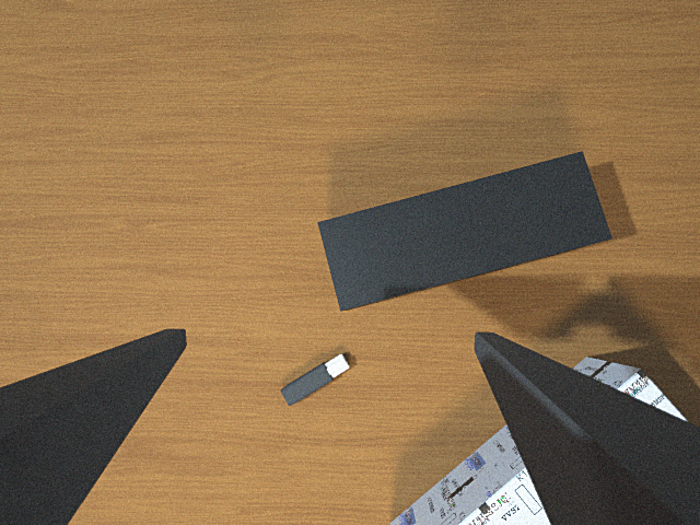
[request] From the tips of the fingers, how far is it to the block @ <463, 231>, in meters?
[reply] 0.146
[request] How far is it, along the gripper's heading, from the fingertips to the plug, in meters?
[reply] 0.148
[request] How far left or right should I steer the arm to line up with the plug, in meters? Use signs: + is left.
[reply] 0.022
